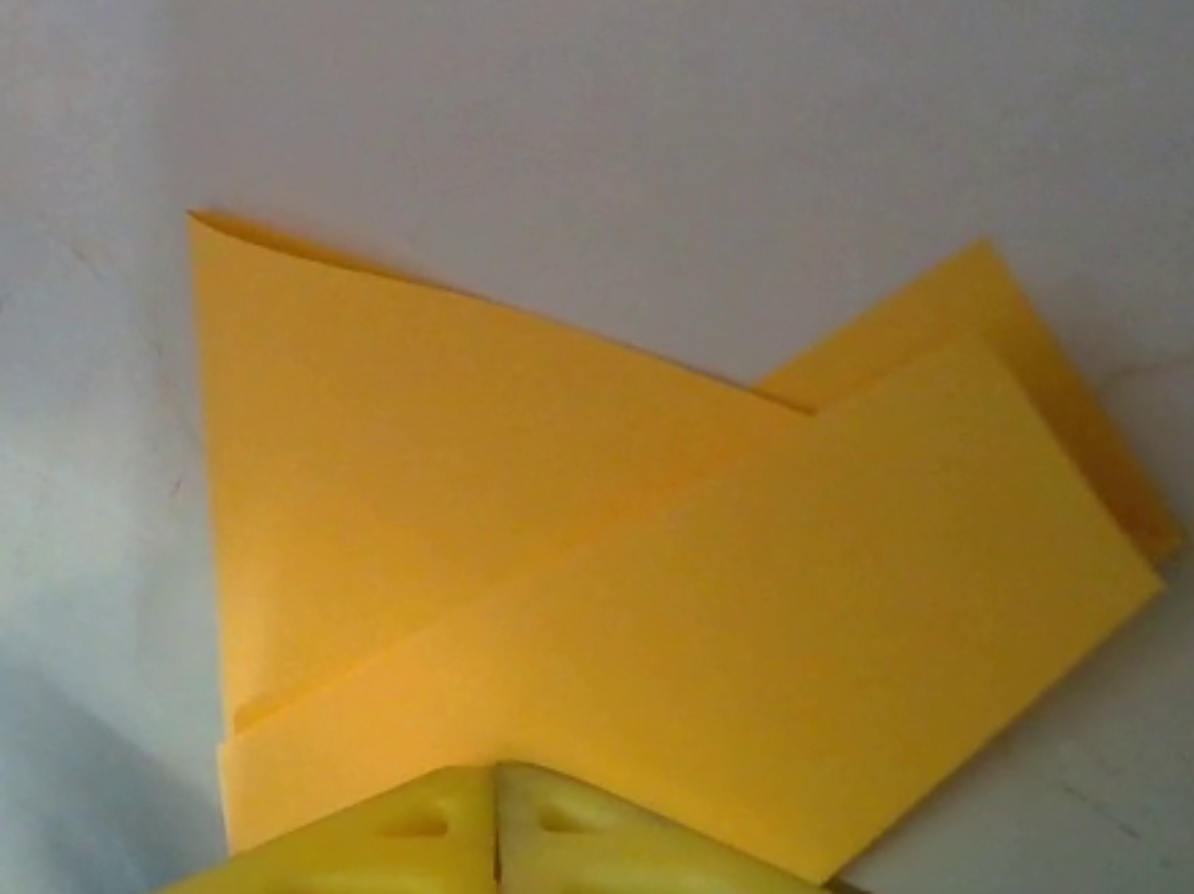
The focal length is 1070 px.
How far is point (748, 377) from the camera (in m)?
0.065
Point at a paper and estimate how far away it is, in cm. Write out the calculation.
Pixel: (772, 660)
Edges: (602, 540), (775, 862)
Apparent size = √((775 − 602)² + (862 − 540)²) = 366 px
Actual size ≈ 2.5 cm
Depth = focal length × actual size / apparent size = 1070 × 2.5 / 366 = 7.3 cm
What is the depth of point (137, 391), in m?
0.122
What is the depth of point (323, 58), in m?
0.084
